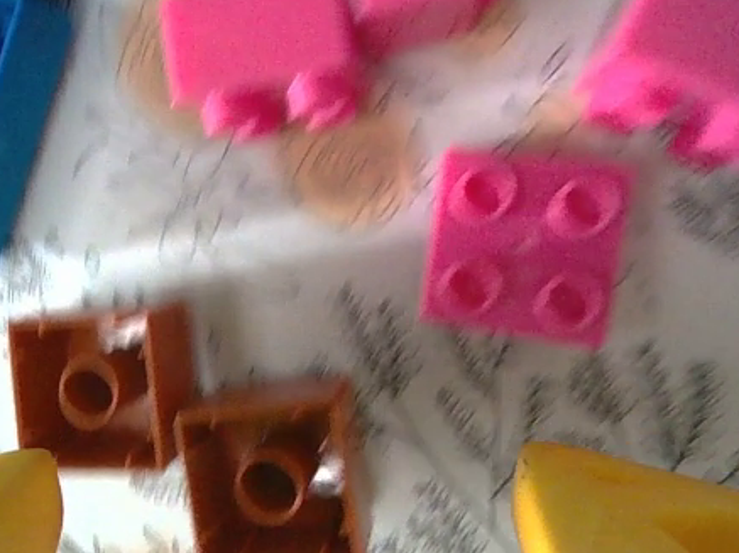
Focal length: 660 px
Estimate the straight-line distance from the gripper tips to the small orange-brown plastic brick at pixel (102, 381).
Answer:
roughly 2.4 inches
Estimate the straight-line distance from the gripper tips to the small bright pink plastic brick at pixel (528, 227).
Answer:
roughly 2.3 inches
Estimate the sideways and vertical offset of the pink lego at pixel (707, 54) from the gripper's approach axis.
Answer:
right: 2.4 inches / up: 2.1 inches
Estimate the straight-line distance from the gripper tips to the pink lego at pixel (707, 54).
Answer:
roughly 3.4 inches
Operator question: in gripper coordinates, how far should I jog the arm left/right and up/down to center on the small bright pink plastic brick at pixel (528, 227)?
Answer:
right: 1.6 inches / up: 1.0 inches
